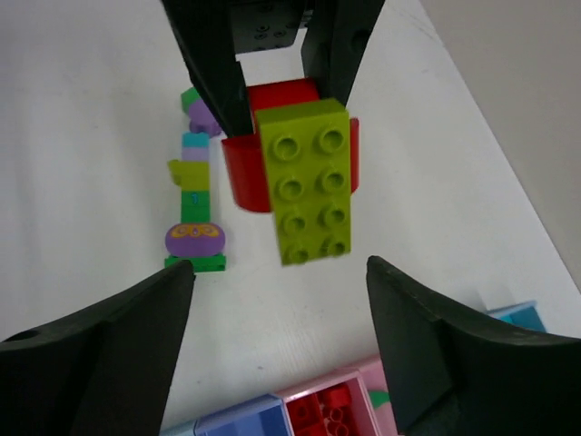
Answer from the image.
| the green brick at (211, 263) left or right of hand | Left |
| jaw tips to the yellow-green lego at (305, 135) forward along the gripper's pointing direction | 2 centimetres |
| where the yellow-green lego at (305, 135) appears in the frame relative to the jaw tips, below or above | Above |
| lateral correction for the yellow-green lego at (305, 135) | Right by 1 centimetre |
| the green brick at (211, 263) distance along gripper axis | 13 centimetres |
